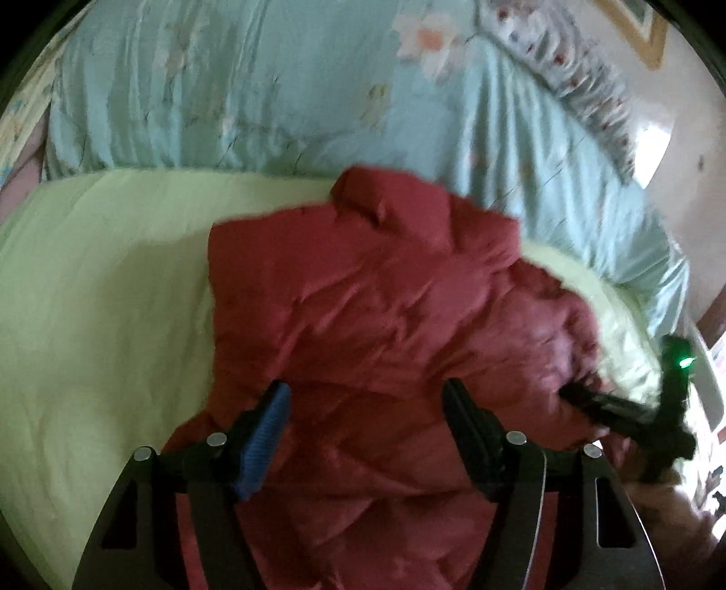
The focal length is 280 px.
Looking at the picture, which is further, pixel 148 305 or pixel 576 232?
pixel 576 232

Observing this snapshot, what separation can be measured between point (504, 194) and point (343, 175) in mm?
271

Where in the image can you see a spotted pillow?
(580,77)

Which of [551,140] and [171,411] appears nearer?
[171,411]

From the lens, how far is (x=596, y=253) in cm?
51.9

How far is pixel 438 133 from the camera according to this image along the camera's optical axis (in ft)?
1.013

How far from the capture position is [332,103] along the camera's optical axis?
0.265 m

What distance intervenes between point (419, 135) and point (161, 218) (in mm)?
324

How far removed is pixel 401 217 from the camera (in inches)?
10.75

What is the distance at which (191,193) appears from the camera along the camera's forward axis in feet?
0.880

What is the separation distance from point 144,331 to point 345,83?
0.324 meters

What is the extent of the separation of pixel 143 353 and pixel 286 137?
0.934ft

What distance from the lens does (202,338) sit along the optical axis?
0.188 metres

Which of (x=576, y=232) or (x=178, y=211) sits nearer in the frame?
(x=178, y=211)

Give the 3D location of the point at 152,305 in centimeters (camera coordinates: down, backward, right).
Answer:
(-0.1, -18.3, -17.4)

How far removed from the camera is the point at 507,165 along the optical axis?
13.80 inches

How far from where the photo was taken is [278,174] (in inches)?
12.97

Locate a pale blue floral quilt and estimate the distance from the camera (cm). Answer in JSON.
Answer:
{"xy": [226, 91], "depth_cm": 22.7}

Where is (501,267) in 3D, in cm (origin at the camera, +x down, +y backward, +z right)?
(-4.8, -31.9, 17.0)
